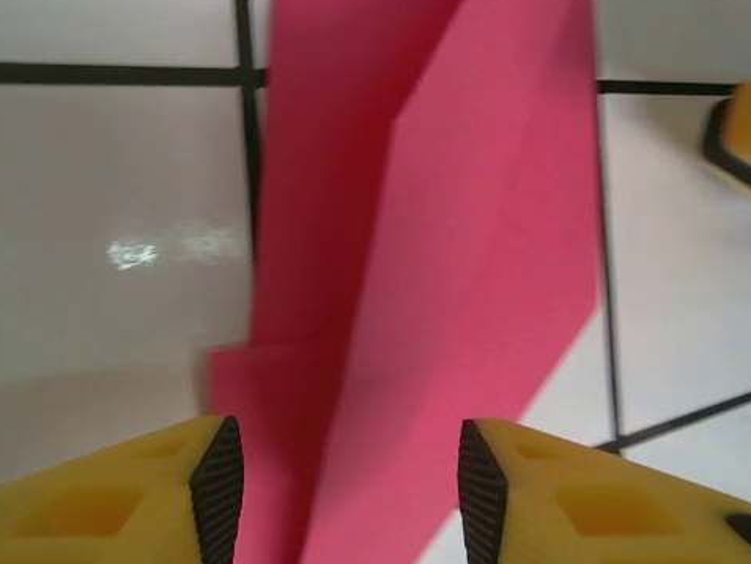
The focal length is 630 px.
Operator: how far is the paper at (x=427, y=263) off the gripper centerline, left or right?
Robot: Around 1.7 centimetres right.
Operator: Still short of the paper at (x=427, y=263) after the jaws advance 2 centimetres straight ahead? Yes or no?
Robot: Yes.
